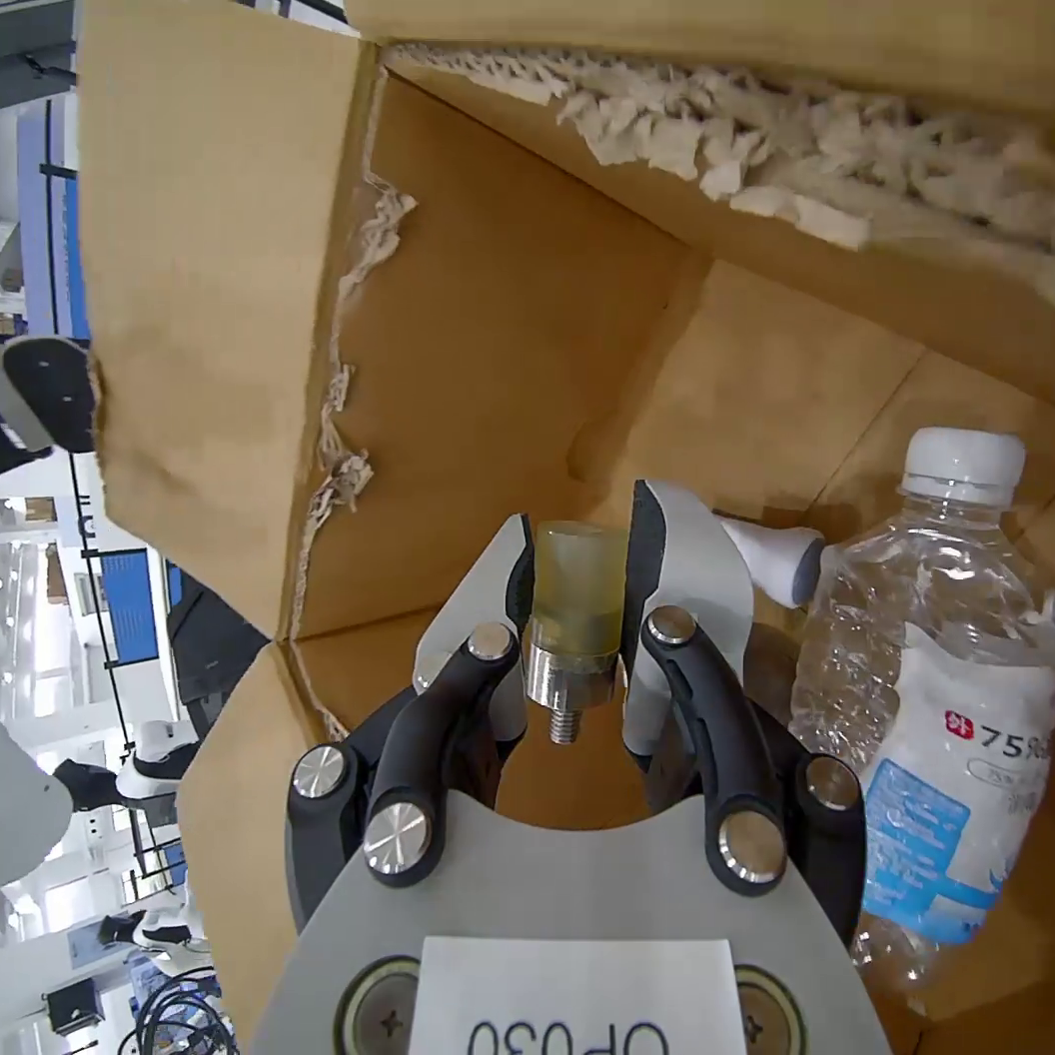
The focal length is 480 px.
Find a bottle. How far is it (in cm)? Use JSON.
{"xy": [932, 664], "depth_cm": 13.0}
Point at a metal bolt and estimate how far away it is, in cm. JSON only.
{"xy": [320, 770], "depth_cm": 7.0}
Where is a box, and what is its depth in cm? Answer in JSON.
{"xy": [386, 313], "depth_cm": 15.1}
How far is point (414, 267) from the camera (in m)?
0.15
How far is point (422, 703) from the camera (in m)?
0.08
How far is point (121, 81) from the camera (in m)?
0.13
